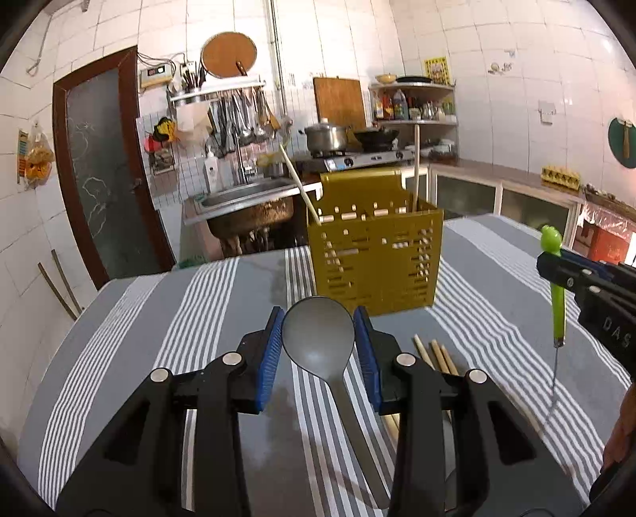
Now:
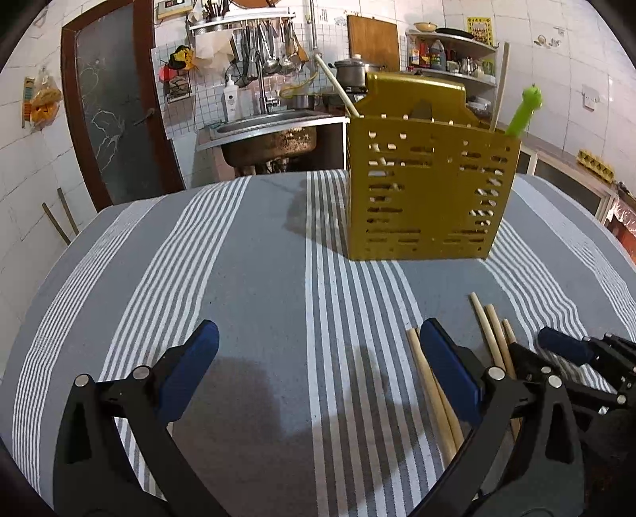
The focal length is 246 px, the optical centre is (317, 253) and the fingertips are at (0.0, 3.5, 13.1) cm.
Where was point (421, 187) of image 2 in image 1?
[366, 265]
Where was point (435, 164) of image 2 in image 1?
[372, 247]
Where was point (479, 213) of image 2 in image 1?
[416, 274]
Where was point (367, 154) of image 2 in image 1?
[322, 250]
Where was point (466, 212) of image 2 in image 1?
[406, 275]
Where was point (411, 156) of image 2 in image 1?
[353, 246]
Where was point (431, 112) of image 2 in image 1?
[375, 199]
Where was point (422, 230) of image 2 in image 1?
[372, 294]
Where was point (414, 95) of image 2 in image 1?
[360, 187]
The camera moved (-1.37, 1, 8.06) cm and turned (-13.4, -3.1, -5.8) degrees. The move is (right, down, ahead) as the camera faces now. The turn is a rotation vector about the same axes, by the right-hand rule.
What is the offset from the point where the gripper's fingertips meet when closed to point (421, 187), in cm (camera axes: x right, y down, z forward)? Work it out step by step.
Same point in image 1: (366, 265)
Lens distortion: too large to triangulate
Estimated depth ≈ 17.5 cm
Right of the camera ≈ 8.1 cm
Down from the camera ≈ -5.1 cm
From the fingertips = (right, down, depth) - fingertips = (8.1, -5.1, 17.5) - (0.0, 3.5, 13.1) = (8.1, -8.6, 4.4) cm
Between the fingers? no
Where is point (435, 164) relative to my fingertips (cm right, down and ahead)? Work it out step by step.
Same point in image 1: (372, 247)
Lens distortion: too large to triangulate
Estimated depth ≈ 16.1 cm
Right of the camera ≈ 8.9 cm
Down from the camera ≈ -6.7 cm
From the fingertips = (right, down, depth) - fingertips = (8.9, -6.7, 16.1) - (0.0, 3.5, 13.1) = (8.9, -10.2, 3.0) cm
Between the fingers? no
